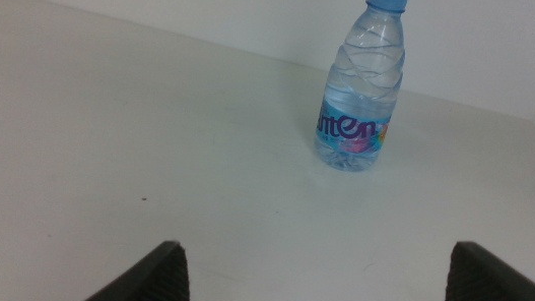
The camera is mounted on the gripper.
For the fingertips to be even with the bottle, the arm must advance 27.7 centimeters.
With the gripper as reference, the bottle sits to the right.
